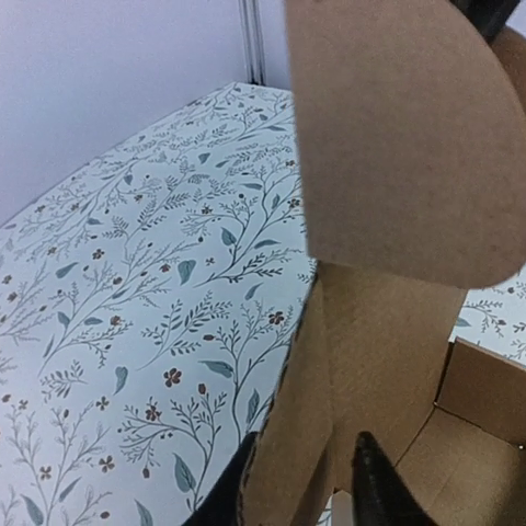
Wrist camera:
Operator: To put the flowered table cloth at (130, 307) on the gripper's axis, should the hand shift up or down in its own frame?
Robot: Down.
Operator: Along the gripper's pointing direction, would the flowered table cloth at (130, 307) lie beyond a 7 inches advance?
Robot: Yes.
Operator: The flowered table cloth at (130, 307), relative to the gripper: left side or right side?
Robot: left
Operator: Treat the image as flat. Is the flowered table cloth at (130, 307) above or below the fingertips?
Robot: Above.
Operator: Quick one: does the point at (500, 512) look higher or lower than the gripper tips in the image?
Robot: Lower.
